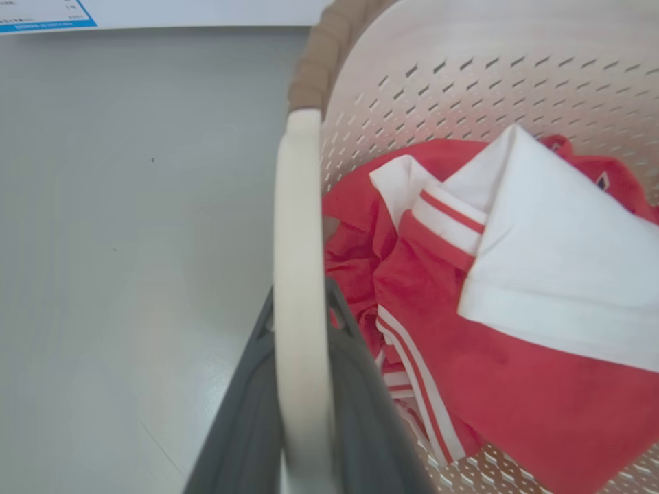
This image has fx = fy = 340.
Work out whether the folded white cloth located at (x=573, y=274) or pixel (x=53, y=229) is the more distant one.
pixel (x=53, y=229)
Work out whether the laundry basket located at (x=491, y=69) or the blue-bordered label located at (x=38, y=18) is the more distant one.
blue-bordered label
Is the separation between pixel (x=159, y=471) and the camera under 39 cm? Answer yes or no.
yes
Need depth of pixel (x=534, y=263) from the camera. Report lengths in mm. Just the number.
138
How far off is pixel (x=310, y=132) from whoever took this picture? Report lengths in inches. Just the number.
3.0
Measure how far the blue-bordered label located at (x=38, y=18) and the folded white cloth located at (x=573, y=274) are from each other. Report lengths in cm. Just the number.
33.9
